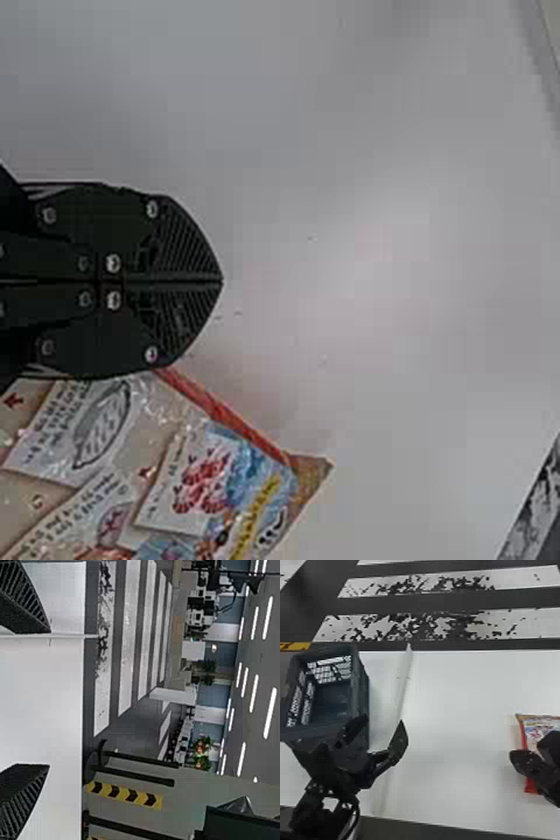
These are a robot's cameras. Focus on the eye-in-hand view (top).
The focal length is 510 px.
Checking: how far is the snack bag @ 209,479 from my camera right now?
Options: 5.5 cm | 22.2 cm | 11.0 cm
22.2 cm
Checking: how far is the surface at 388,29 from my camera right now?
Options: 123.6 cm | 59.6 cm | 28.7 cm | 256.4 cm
28.7 cm
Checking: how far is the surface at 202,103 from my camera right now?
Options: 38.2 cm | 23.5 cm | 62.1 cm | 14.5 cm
23.5 cm
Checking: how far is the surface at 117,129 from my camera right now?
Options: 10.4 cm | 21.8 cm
21.8 cm
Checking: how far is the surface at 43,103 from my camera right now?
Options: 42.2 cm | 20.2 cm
20.2 cm
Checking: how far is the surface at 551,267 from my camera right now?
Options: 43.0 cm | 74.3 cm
43.0 cm
